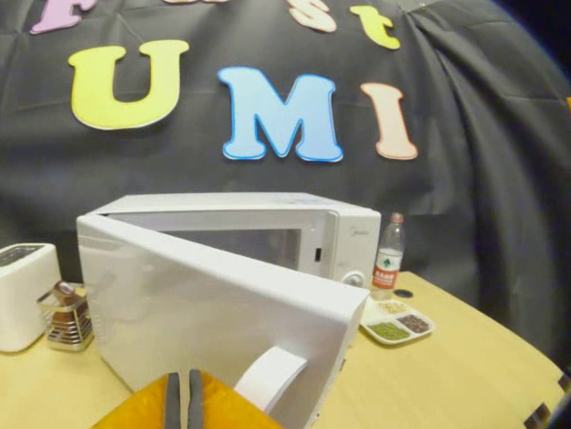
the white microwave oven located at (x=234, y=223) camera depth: 38.6cm
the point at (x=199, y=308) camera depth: 16.1cm
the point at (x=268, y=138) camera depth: 79.8cm
